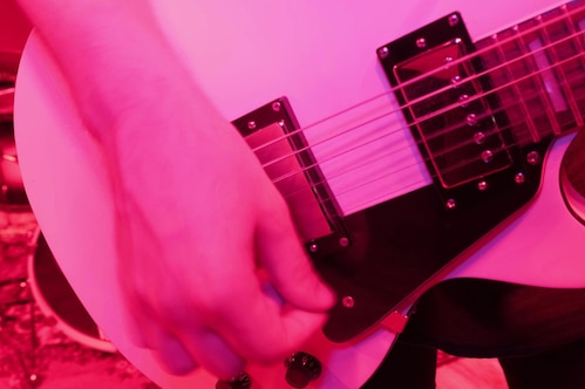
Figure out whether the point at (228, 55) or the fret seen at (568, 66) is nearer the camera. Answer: the fret seen at (568, 66)
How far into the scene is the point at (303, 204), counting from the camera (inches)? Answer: 14.5 in
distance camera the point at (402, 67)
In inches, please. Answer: 13.2 in
